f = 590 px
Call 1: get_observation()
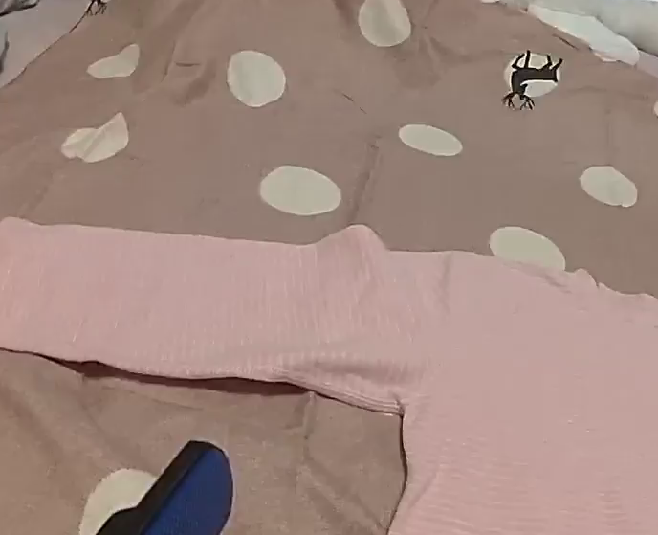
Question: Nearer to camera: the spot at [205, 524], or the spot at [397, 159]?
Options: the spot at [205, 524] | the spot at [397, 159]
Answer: the spot at [205, 524]

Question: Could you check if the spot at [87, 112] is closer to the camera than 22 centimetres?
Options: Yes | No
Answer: No

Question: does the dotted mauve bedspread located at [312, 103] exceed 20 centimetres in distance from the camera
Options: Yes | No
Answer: Yes

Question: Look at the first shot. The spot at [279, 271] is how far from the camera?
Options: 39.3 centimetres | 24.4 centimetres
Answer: 39.3 centimetres

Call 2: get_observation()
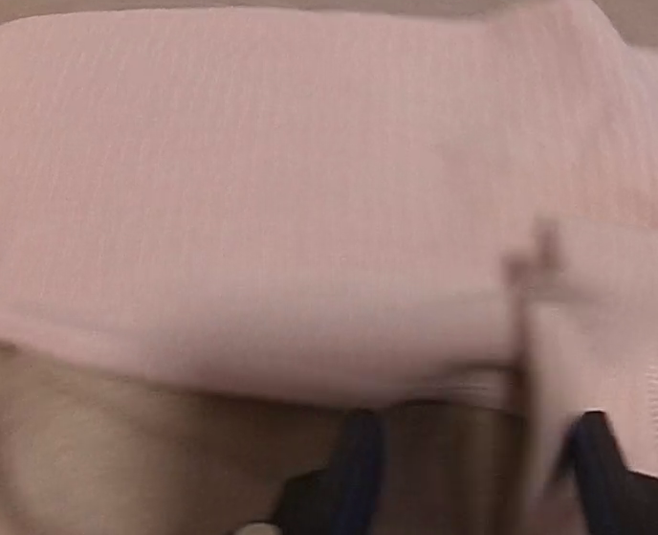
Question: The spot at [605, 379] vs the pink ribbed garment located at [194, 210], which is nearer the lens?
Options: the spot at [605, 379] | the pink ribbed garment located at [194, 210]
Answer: the spot at [605, 379]

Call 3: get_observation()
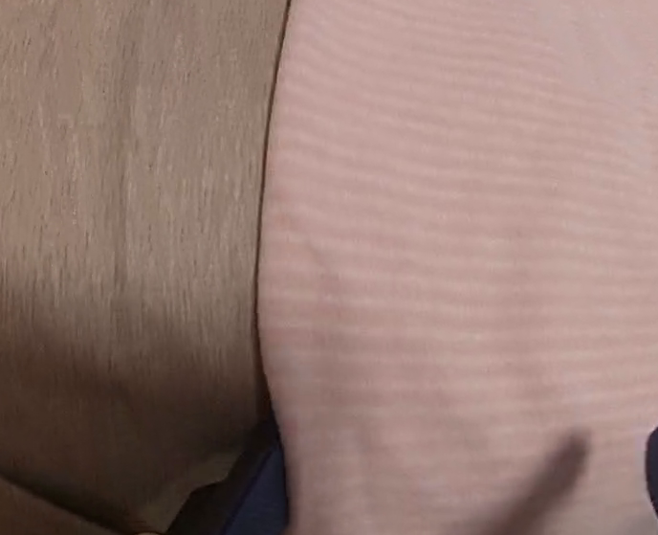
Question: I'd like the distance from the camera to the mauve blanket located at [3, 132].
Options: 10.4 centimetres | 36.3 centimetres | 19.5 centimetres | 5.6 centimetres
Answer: 10.4 centimetres

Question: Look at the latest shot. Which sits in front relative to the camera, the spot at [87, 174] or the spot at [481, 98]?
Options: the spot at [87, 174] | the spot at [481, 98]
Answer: the spot at [87, 174]

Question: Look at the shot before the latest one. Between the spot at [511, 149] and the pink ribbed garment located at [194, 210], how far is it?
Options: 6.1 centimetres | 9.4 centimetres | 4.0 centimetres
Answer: 9.4 centimetres

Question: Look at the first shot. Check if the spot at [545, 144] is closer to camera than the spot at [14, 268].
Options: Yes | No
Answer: No

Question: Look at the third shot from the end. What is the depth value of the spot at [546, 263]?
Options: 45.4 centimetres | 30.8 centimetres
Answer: 45.4 centimetres

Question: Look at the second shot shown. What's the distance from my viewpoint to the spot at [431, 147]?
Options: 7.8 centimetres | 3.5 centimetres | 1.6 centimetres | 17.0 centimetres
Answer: 17.0 centimetres

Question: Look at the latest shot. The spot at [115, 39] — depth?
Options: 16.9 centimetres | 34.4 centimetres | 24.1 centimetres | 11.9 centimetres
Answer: 11.9 centimetres

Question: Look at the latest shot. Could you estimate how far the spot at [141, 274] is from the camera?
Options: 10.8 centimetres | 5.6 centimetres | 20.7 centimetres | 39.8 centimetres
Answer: 10.8 centimetres

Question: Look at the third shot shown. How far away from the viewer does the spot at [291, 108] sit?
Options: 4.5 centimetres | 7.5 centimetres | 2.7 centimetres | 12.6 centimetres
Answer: 12.6 centimetres

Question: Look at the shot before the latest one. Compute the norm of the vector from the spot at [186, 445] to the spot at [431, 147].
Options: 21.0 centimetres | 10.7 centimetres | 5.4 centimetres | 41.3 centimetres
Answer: 10.7 centimetres

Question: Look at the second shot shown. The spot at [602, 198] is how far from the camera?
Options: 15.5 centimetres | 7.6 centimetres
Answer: 15.5 centimetres

